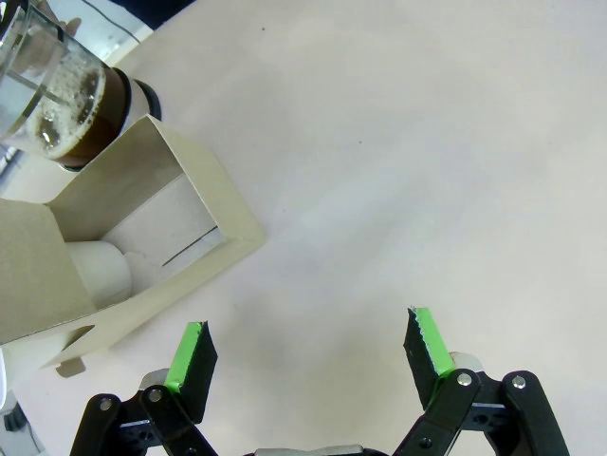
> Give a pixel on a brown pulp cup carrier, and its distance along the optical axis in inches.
This image doesn't seem to have a brown pulp cup carrier in it.
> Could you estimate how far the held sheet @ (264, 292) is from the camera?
I can't tell, because I don't see any held sheet.
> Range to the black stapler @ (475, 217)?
I don't see a black stapler.
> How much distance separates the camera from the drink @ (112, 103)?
7.9 inches
